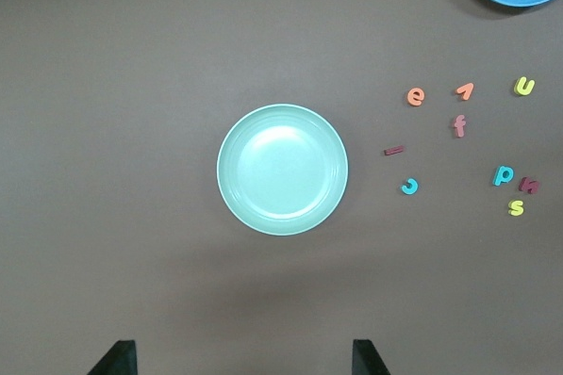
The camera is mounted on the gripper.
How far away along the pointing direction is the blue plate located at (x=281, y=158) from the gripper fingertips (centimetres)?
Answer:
The blue plate located at (x=281, y=158) is 41.5 cm ahead.
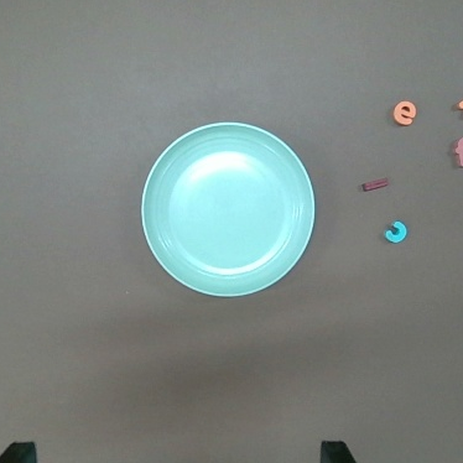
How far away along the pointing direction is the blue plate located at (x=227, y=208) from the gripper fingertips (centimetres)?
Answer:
The blue plate located at (x=227, y=208) is 41.3 cm ahead.
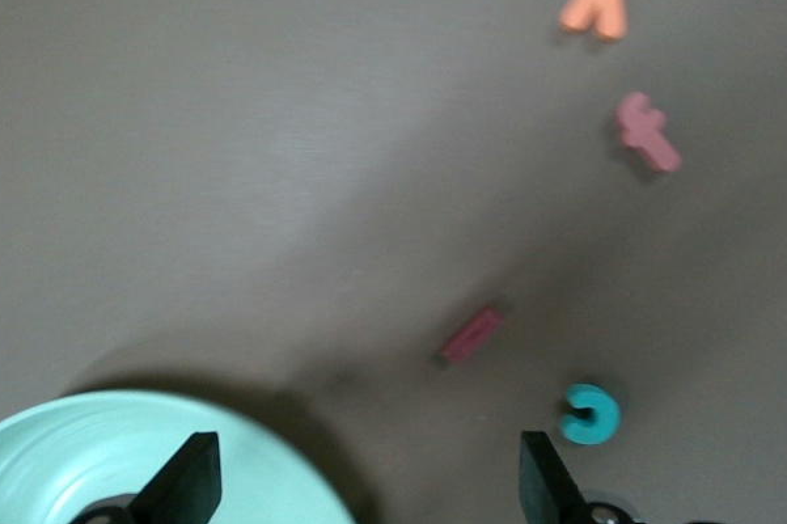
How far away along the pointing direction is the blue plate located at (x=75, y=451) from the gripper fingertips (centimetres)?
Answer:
The blue plate located at (x=75, y=451) is 5.2 cm ahead.
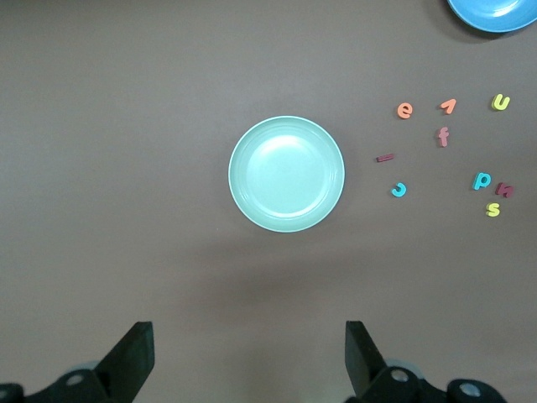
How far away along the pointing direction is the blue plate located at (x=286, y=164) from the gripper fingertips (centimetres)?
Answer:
The blue plate located at (x=286, y=164) is 41.6 cm ahead.
